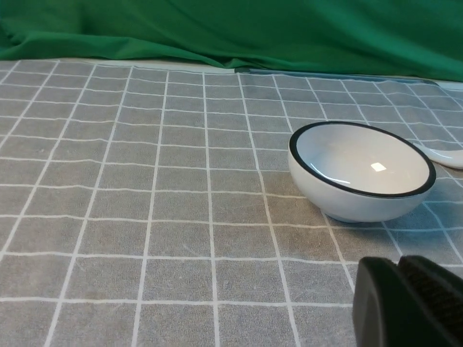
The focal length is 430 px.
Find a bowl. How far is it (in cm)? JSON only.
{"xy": [362, 174], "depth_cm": 36.9}
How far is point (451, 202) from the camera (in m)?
0.390
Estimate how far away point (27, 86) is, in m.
0.501
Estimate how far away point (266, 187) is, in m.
0.385
